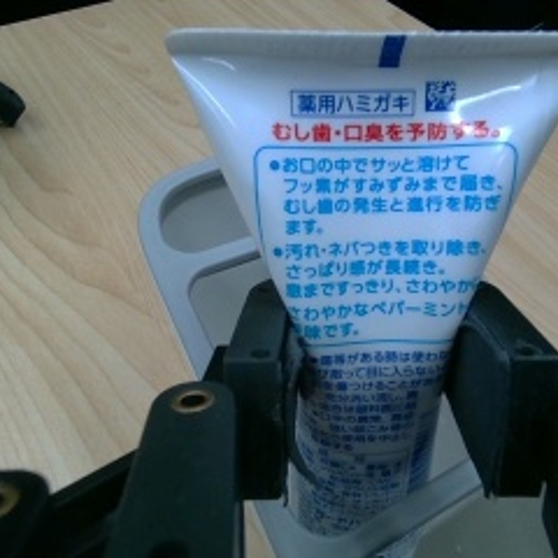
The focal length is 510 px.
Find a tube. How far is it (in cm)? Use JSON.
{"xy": [380, 131], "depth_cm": 7.5}
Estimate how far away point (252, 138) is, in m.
0.076
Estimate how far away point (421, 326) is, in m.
0.084
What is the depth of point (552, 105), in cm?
7.6
